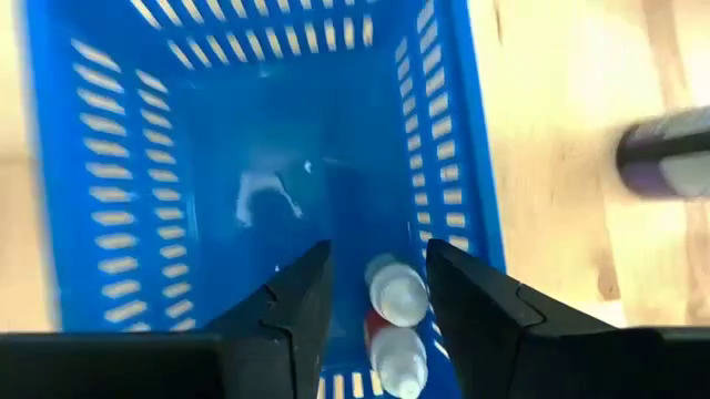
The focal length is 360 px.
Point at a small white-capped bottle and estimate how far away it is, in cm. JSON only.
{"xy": [395, 283], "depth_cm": 10.6}
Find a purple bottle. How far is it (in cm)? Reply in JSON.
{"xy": [663, 144], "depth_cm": 12.8}
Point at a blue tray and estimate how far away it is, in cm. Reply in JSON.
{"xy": [262, 126], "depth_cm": 14.7}
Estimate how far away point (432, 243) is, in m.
0.104
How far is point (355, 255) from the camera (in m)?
0.146
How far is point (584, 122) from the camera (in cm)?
15.0
